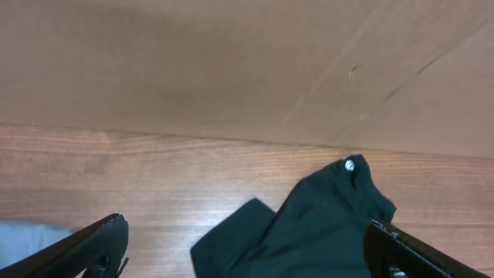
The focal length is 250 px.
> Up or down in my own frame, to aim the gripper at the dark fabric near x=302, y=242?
Down.
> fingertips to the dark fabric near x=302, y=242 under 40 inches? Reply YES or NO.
YES.
